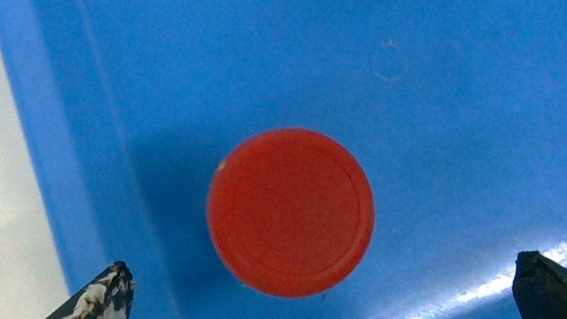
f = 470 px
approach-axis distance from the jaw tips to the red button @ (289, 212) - 0.012 m
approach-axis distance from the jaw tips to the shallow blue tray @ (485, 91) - 0.116 m
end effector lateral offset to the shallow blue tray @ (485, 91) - 0.078 m right
